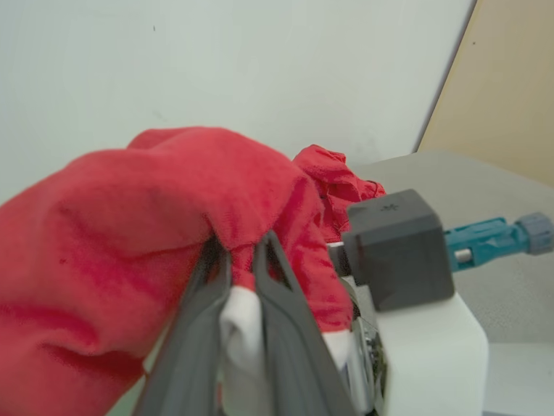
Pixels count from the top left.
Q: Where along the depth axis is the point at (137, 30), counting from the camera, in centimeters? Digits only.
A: 60.2
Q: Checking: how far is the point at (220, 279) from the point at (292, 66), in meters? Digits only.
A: 0.932
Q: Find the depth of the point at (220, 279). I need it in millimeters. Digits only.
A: 83
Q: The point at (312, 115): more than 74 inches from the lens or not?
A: no
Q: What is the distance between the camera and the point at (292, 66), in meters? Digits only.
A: 0.930
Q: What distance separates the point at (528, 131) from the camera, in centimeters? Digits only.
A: 146.3
